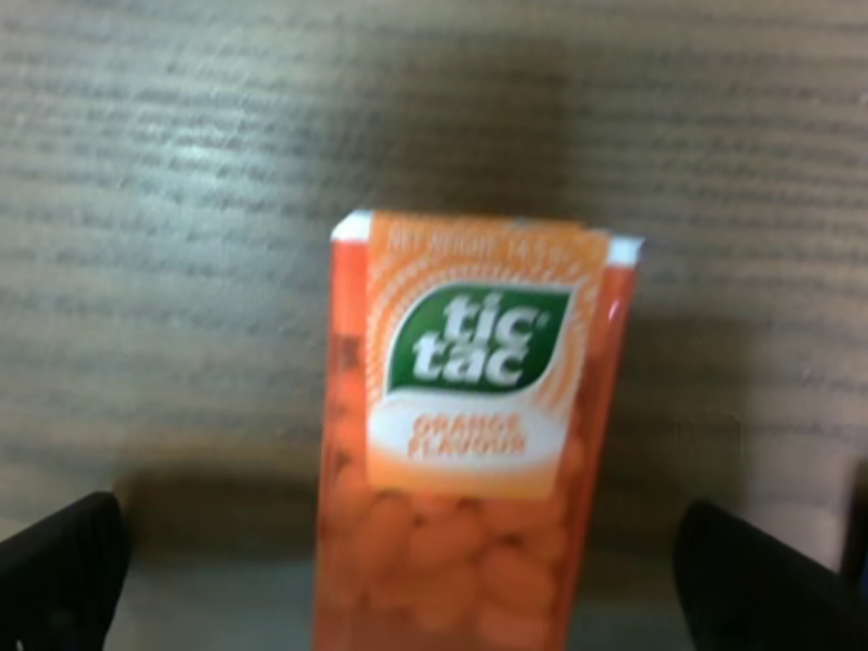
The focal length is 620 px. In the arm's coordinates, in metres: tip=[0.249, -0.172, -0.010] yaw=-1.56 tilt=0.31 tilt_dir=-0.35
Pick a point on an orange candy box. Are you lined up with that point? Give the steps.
Orange candy box: pixel (471, 463)
Where the gripper would land: (389, 538)
Gap right in the image ≈ 0.007 m
Gap up in the image ≈ 0.024 m
Image right, in the arm's axes = (cos(yaw), sin(yaw)) = (cos(-1.56), sin(-1.56)) = (0.011, -1.000)
Image up, in the arm's axes = (-sin(yaw), cos(yaw)) = (1.000, 0.011)
Move = gap right × image right + gap up × image up = 0.007 × (0.011, -1.000) + 0.024 × (1.000, 0.011) = (0.024, -0.007) m
Goal = tip + move = (0.249, -0.172) + (0.024, -0.007) = (0.273, -0.179) m
Length of the move = √(0.024² + (-0.007)²) = 0.025 m
Lined up (within 0.02 m)? 0.025 ≥ 0.02, so no
